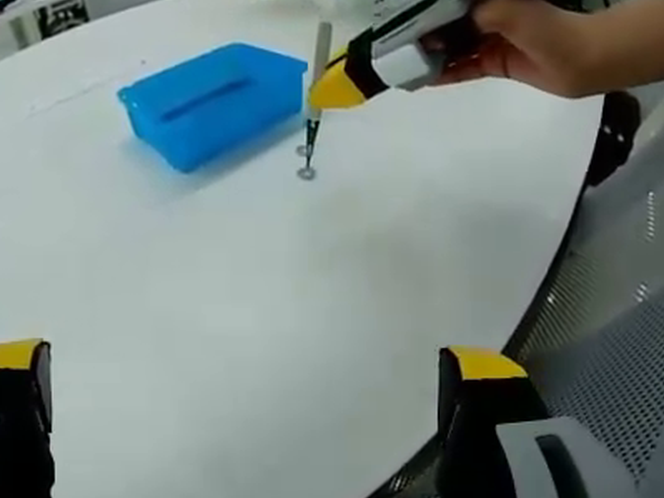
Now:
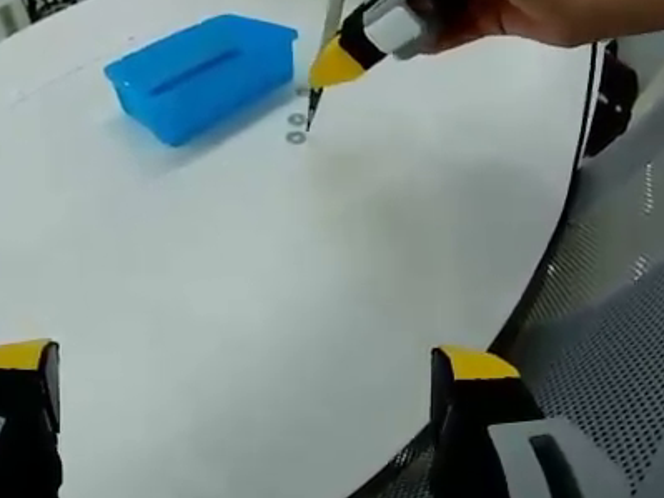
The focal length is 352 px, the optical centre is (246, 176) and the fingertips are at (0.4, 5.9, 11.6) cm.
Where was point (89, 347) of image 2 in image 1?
[89, 356]
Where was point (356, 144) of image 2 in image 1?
[364, 179]
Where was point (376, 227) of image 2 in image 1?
[381, 259]
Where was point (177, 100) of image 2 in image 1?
[188, 127]
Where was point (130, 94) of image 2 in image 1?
[142, 118]
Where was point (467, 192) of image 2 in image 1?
[472, 228]
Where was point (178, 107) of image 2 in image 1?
[190, 134]
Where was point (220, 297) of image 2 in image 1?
[225, 320]
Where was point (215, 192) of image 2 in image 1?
[223, 219]
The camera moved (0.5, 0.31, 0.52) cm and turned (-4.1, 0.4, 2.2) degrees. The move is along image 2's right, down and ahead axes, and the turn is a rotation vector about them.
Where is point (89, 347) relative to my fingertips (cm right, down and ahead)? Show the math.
In image 1: (89, 356)
Lens distortion: too large to triangulate
Estimated depth ≈ 17.6 cm
Right of the camera ≈ -9.4 cm
Down from the camera ≈ 10.1 cm
From the fingertips = (right, down, depth) - fingertips = (-9.4, 10.1, 17.6) - (0.4, 5.9, 11.6) = (-9.8, 4.2, 6.0) cm
Would closing now pinch that exact spot? no
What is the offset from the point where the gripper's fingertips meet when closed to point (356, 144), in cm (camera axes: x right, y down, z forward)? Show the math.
In image 1: (364, 179)
Lens distortion: small
With the camera's turn undone = (364, 179) rotated by (4.1, -0.4, -2.2) degrees = (361, 149)
Parallax in x = 361 - 356 = 5 px, too small to triangulate
Estimated depth ≈ 27.3 cm
Right of the camera ≈ 8.9 cm
Down from the camera ≈ -2.6 cm
From the fingertips = (right, down, depth) - fingertips = (8.9, -2.6, 27.3) - (0.4, 5.9, 11.6) = (8.5, -8.5, 15.7) cm
Would closing now pinch that exact spot? no
